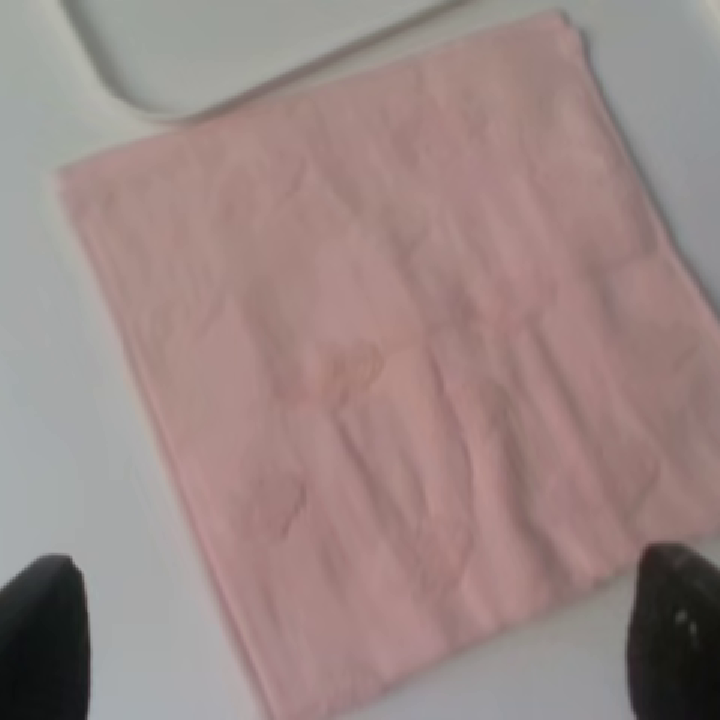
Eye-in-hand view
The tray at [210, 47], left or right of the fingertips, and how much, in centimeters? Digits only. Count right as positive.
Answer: -5.2
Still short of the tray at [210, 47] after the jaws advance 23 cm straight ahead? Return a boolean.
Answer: True
